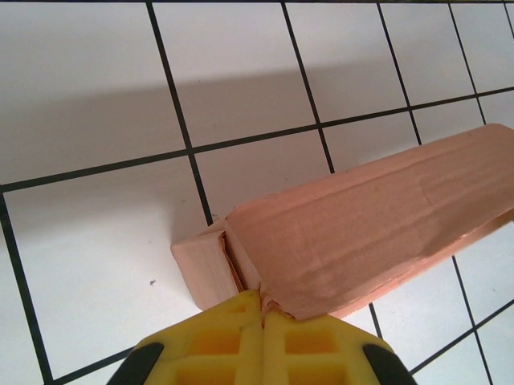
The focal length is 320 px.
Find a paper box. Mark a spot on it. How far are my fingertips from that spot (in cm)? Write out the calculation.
Where the fingertips would meet: at (260, 309), depth ≈ 9.4 cm
Paper box: at (325, 245), depth ≈ 9.8 cm
Ahead = object depth − fingertip depth = 9.8 − 9.4 = 0.4 cm
Right of the fingertips ≈ 2.0 cm
Down from the fingertips ≈ -1.9 cm
Total distance = √(ahead² + right² + down²) = √(0.4² + 2.0² + (-1.9)²) = 2.8 cm
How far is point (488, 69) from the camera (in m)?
0.332
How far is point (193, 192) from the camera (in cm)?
19.4
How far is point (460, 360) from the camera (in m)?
0.261
